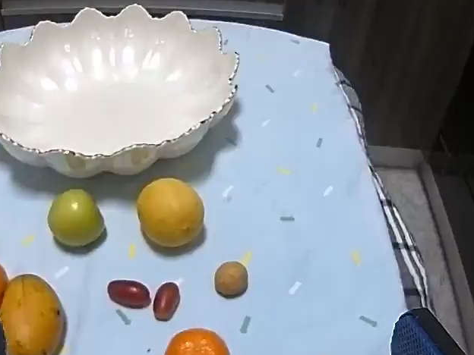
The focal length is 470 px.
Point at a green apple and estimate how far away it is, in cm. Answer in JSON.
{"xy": [75, 220], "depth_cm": 37.5}
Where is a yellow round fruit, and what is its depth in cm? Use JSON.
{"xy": [168, 202], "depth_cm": 37.4}
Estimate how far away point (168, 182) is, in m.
0.390
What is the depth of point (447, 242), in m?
0.930
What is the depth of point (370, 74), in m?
0.945
